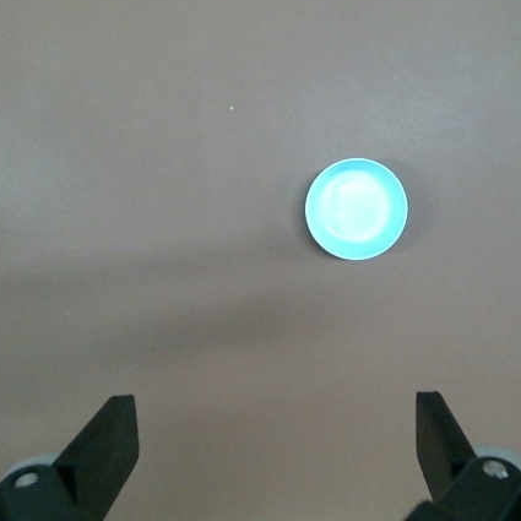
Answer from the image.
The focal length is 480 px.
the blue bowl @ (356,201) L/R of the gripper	Right
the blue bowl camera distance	584 millimeters
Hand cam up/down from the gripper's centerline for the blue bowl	Up
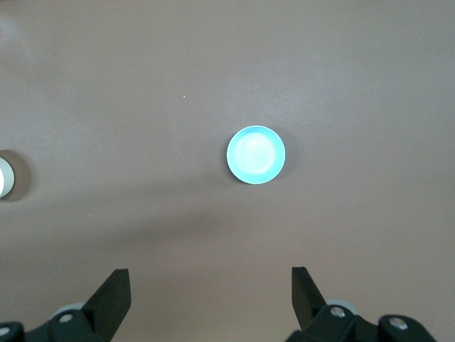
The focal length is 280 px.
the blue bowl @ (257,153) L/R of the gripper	Right
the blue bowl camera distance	590 millimeters
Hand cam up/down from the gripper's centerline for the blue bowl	Up
